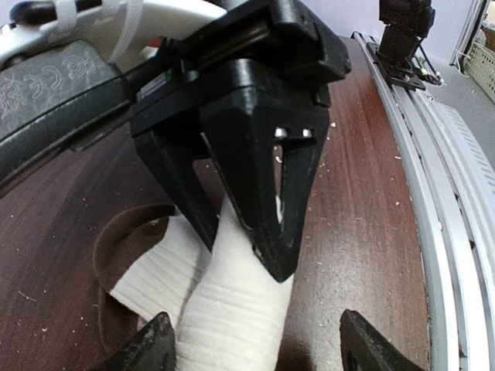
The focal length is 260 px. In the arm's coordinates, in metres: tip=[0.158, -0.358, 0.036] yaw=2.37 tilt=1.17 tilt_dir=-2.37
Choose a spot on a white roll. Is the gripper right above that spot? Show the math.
White roll: at (224, 309)
Where the gripper would land: (256, 325)
Error right in the image ~ -0.012 m
Error up in the image ~ 0.004 m
Image right, in the arm's axes = (cos(yaw), sin(yaw)) = (cos(2.37), sin(2.37)) = (-0.717, 0.697)
Image up, in the arm's axes = (-sin(yaw), cos(yaw)) = (-0.697, -0.717)
Move = error right * image right + error up * image up = -0.012 * (-0.717, 0.697) + 0.004 * (-0.697, -0.717) = (0.006, -0.011) m
Target = tip + move = (0.158, -0.358) + (0.006, -0.011) = (0.164, -0.369) m
Length of the move = sqrt(0.006**2 + (-0.011)**2) = 0.013 m
Lined up (within 0.02 m)? 0.013 < 0.02, so yes
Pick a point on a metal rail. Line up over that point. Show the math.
Metal rail: at (437, 201)
Where the gripper would land: (256, 325)
Error right in the image ~ 0.152 m
Error up in the image ~ 0.092 m
Image right, in the arm's axes = (cos(yaw), sin(yaw)) = (cos(2.37), sin(2.37)) = (-0.717, 0.697)
Image up, in the arm's axes = (-sin(yaw), cos(yaw)) = (-0.697, -0.717)
Move = error right * image right + error up * image up = 0.152 * (-0.717, 0.697) + 0.092 * (-0.697, -0.717) = (-0.173, 0.040) m
Target = tip + move = (0.158, -0.358) + (-0.173, 0.040) = (-0.015, -0.318) m
Length of the move = sqrt((-0.173)**2 + 0.040**2) = 0.178 m
Already lined up (within 0.02 m)? 0.178 >= 0.02, so no
